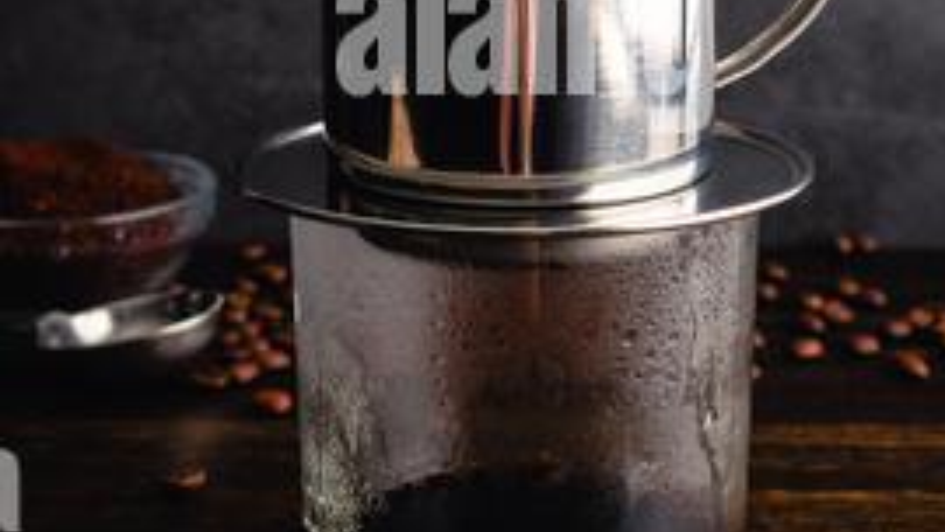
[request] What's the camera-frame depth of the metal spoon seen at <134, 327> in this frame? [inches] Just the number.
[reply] 23.5
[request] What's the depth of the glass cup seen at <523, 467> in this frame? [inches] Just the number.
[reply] 17.4
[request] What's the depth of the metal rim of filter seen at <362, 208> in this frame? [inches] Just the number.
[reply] 16.5
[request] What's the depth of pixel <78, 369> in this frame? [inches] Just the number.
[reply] 23.1
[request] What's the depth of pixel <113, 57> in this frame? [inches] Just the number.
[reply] 29.7
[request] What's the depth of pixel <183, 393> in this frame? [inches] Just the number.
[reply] 23.3
